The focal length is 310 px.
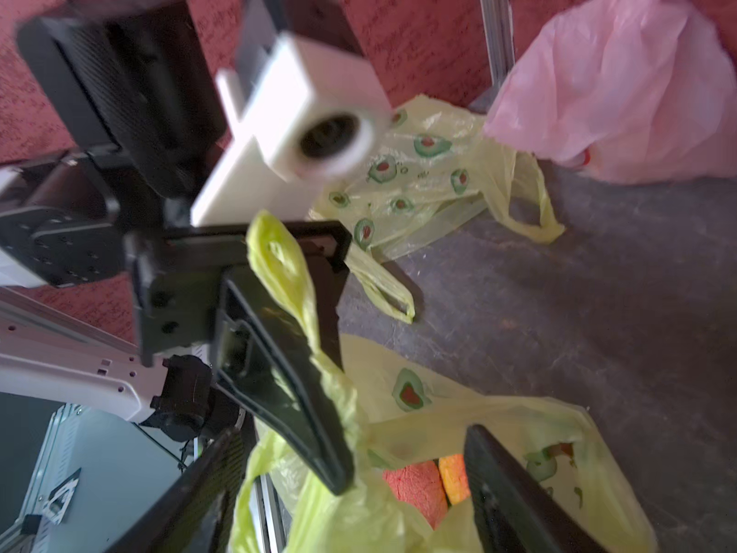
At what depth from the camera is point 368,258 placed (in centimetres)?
49.5

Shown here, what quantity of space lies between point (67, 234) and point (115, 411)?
0.28 metres

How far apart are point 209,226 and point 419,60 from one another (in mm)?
623

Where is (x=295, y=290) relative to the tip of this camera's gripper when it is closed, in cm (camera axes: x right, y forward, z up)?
(-2.2, 2.0, 4.4)

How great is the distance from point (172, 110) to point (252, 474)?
6.39 inches

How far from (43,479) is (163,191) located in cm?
86.6

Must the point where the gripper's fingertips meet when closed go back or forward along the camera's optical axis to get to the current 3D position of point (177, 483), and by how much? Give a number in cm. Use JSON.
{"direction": "back", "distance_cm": 2.7}

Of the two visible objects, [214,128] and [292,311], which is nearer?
[292,311]

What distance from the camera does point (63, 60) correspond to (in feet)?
0.40

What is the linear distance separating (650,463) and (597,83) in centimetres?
35.2

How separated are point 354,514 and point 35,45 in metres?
0.21

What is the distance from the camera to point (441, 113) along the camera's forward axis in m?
0.54

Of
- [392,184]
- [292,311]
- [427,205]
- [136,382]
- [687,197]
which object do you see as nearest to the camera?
[292,311]

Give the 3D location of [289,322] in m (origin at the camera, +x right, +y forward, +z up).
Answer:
(-0.030, 0.114, -0.016)

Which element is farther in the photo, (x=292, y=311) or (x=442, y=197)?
(x=442, y=197)

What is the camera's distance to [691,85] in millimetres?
339

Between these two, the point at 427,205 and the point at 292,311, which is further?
the point at 427,205

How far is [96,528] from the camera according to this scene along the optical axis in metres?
0.49

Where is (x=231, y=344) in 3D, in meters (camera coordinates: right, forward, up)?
(-0.060, 0.131, -0.027)

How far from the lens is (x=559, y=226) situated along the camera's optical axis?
0.40 meters

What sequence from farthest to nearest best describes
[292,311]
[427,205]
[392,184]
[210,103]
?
[392,184] > [427,205] > [210,103] > [292,311]

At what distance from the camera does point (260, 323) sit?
11.0cm

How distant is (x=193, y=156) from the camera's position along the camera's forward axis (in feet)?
0.51

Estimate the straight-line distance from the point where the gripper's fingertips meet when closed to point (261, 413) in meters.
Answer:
0.06

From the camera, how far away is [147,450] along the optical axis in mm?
536

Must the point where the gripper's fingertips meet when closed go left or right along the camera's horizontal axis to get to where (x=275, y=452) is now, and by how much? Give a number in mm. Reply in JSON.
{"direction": "left", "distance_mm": 36}

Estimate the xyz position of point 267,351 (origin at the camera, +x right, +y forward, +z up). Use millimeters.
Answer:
(-38, 113, -26)
